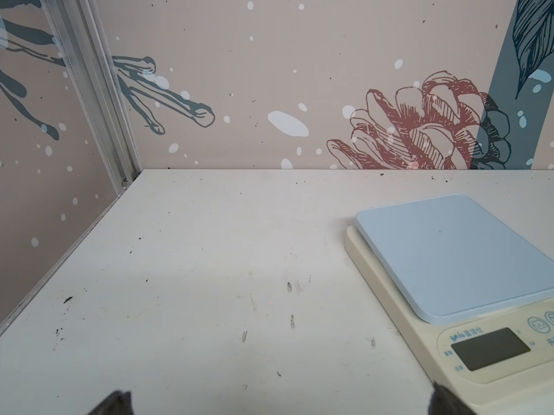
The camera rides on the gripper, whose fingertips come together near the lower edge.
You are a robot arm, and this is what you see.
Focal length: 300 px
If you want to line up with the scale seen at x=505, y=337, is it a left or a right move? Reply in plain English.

To center on the scale, the arm must translate right.

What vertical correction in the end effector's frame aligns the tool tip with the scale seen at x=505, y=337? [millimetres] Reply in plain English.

The up/down move of the end effector in its own frame that lines it up with the scale seen at x=505, y=337 is 63 mm down.

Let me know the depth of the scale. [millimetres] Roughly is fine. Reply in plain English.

The photo places the scale at a depth of 203 mm.

